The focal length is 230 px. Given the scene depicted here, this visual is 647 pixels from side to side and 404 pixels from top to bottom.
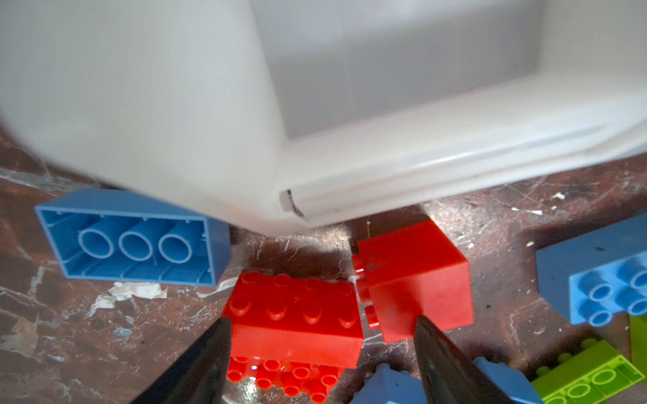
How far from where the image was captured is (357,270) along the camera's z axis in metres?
0.109

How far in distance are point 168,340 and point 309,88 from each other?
0.544ft

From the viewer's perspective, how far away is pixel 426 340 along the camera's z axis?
0.083 m

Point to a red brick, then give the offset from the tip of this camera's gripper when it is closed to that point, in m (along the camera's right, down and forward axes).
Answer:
[294, 315], offset (-0.012, -0.002, 0.009)

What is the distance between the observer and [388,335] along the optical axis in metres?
0.098

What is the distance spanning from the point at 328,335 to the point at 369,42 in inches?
4.37

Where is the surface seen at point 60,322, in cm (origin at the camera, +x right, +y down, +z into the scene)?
(-16.1, 6.9, 13.9)

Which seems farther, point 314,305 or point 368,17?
point 314,305

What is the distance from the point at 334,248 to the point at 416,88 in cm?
7.8

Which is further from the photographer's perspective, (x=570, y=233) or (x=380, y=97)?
(x=570, y=233)

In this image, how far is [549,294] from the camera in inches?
4.74

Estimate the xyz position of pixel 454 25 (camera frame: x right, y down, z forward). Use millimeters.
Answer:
(47, -58, 80)

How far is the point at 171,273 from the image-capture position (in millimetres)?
99

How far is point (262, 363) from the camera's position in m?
0.123

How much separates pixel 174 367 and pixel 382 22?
0.409 ft

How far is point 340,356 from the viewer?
103mm

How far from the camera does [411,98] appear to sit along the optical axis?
0.297 feet

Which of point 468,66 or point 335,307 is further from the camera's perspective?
point 335,307
